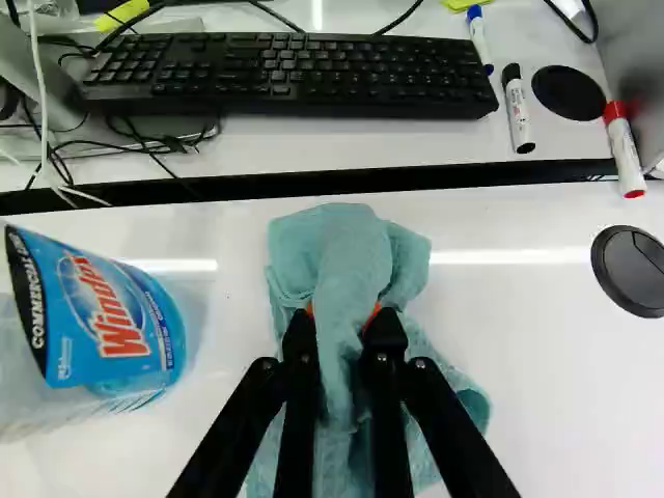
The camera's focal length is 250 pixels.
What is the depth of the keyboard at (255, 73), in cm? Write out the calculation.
True size ≈ 42.1 cm
Endpoints: (89, 71), (488, 78)
Size in pixels = sqrt((488 - 89)^2 + (78 - 71)^2) = 399 px
Depth = focal length * true size / size in pixels = 250 * 42.1 / 399 = 26.4 cm
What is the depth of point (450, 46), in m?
0.283
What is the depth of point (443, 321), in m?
0.211
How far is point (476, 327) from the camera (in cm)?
20.9
